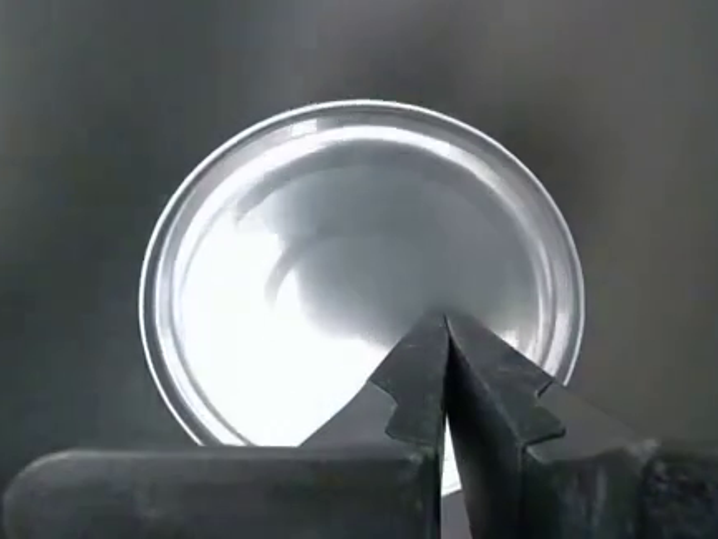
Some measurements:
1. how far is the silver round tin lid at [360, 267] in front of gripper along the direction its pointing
about 1.1 inches
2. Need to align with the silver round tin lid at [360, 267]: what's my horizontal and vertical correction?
0.8 inches left, 0.2 inches up
